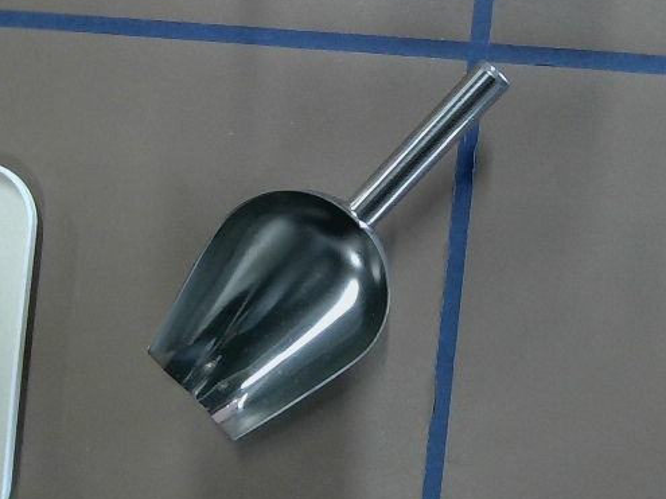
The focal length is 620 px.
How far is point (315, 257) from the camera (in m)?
0.320
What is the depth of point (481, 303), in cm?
34.0
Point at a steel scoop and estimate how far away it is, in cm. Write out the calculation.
Location: (283, 303)
Edge pixels: (188, 390), (505, 79)
Size in the image = √((505 − 188)² + (390 − 79)²) = 444 px
True size ≈ 23.3 cm
Depth = focal length × true size ÷ size in the image = 620 × 23.3 ÷ 444 = 32.5 cm
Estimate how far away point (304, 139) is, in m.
0.349
